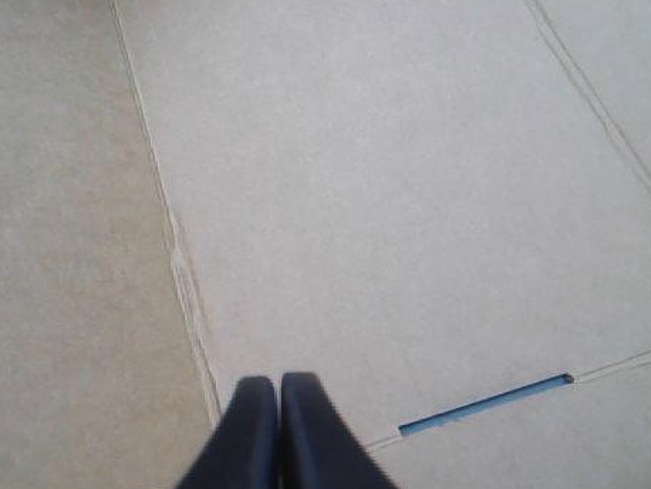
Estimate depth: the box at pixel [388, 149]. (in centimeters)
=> 29.2 centimeters
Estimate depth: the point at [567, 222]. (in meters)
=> 0.273 meters
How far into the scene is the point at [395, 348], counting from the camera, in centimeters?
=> 25.4 centimeters
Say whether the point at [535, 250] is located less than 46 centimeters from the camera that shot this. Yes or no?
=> yes
